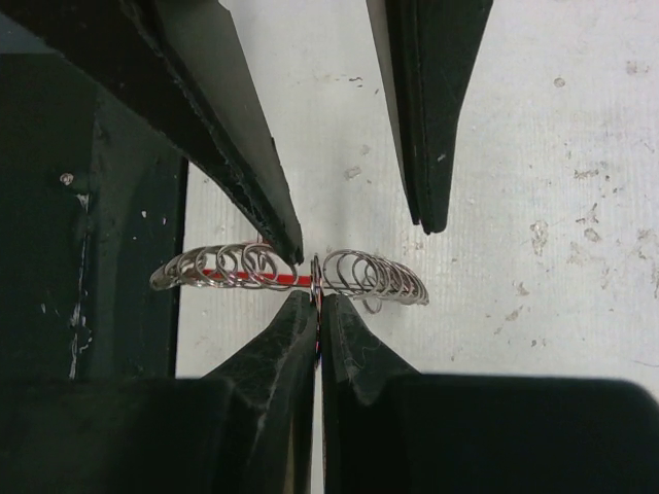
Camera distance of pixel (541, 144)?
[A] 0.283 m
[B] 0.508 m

A

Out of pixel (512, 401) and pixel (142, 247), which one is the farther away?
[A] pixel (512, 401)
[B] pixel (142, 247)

B

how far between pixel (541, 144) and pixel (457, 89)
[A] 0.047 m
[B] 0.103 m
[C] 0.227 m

C

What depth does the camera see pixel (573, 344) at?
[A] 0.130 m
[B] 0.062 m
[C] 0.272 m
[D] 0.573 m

C

